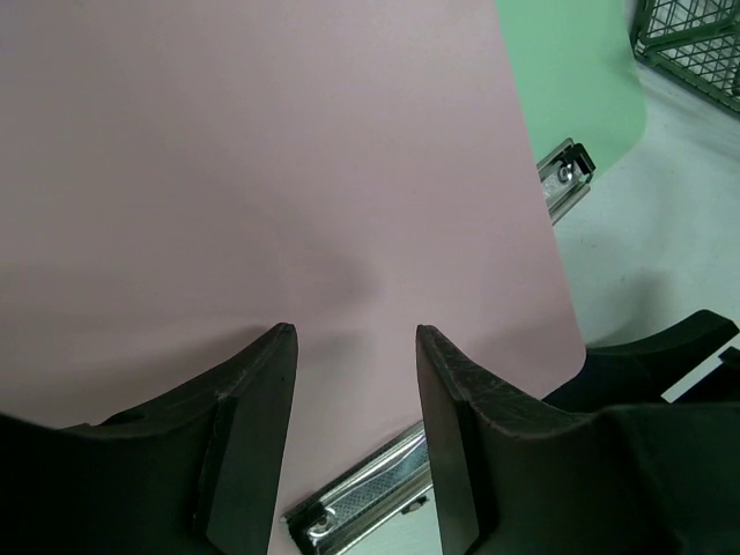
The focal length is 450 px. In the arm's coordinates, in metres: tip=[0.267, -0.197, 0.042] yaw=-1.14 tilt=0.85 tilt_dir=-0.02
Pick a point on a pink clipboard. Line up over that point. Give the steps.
Pink clipboard: pixel (289, 174)
Where the gripper would land: (331, 319)
Offset right in the picture ≈ -0.014 m
Offset up in the picture ≈ 0.053 m
Picture right, in the arm's axes = (cos(yaw), sin(yaw)) = (cos(-1.14), sin(-1.14)) = (0.418, -0.909)
Picture up, in the arm's axes = (-sin(yaw), cos(yaw)) = (0.909, 0.418)
Move = offset right × picture right + offset up × picture up = -0.014 × (0.418, -0.909) + 0.053 × (0.909, 0.418) = (0.042, 0.035) m
New position = tip + move = (0.267, -0.197) + (0.042, 0.035) = (0.309, -0.162) m
Length of the move = √(0.042² + 0.035²) = 0.055 m
Already lined up (within 0.02 m)? 0.055 ≥ 0.02, so no
